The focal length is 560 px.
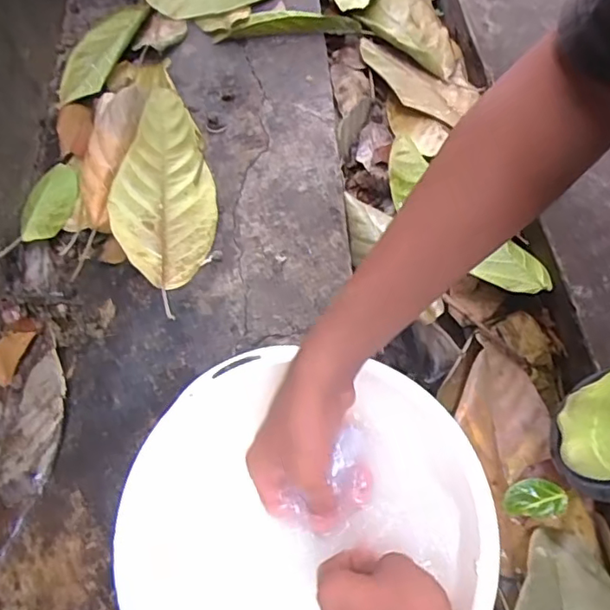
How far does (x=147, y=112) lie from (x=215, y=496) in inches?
17.64

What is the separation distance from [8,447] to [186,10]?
614 millimetres

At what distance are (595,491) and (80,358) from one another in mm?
468

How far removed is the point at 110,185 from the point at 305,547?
42.7cm

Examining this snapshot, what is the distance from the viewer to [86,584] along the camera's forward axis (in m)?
0.449

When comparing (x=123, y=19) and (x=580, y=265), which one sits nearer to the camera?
(x=580, y=265)

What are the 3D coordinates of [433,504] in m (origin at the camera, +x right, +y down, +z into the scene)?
(0.091, 0.141, 0.402)

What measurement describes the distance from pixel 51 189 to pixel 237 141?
8.58 inches

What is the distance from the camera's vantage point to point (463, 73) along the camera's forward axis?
77.0 cm

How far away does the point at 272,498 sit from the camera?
42.0 cm

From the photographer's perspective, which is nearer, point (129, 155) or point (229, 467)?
point (229, 467)

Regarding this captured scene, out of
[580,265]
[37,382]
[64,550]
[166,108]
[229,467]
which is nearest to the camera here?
[229,467]

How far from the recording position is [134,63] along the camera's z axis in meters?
0.734

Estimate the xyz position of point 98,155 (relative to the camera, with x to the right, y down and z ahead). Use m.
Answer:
(-0.230, -0.166, 0.624)

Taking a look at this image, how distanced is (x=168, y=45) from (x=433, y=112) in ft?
1.197

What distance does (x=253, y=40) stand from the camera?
0.762m

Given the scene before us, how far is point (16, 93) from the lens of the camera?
646 mm

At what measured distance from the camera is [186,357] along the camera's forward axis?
0.539m

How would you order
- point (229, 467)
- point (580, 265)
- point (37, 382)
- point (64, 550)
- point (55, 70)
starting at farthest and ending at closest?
point (55, 70) → point (580, 265) → point (37, 382) → point (64, 550) → point (229, 467)

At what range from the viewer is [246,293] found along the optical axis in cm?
57.4

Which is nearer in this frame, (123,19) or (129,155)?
(129,155)

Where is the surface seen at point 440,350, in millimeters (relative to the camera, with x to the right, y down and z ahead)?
(136, 46, 567)

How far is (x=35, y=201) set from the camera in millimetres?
604
